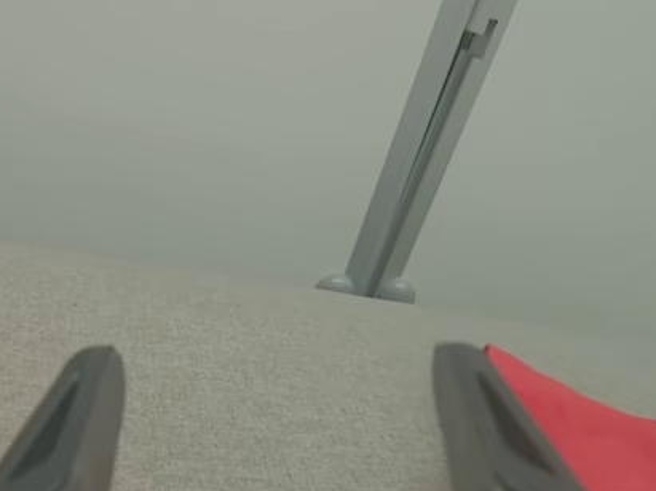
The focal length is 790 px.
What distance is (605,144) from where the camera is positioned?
769 millimetres

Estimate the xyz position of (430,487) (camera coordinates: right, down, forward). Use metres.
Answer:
(0.037, 0.088, 0.289)

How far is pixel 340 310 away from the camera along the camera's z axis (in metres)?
0.417

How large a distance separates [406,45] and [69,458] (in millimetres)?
615

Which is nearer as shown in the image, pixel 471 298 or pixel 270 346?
pixel 270 346

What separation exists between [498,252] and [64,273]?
53.1cm

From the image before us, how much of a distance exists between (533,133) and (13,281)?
53.4 centimetres

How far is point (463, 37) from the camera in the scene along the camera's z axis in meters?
0.684

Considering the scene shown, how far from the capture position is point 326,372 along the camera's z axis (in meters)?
0.347

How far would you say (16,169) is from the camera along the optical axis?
0.626 metres

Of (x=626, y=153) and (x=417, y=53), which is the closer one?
(x=417, y=53)

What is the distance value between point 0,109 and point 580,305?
0.608 meters

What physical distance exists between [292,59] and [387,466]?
0.422 metres

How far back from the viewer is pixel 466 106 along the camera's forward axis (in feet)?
2.343

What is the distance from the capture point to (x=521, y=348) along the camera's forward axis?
0.443 m

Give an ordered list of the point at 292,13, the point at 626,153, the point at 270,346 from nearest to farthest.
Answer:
the point at 270,346
the point at 292,13
the point at 626,153

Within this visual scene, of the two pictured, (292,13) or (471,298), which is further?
(471,298)

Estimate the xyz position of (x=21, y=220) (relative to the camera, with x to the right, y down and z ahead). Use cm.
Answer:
(-25.5, -2.0, 64.8)

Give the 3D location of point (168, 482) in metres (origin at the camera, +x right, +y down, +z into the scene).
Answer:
(-0.052, 0.076, 0.251)

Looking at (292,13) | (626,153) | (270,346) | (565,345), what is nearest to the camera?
(270,346)

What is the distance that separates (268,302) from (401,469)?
13.1 centimetres

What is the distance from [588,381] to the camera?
424mm

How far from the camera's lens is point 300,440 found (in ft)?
0.957
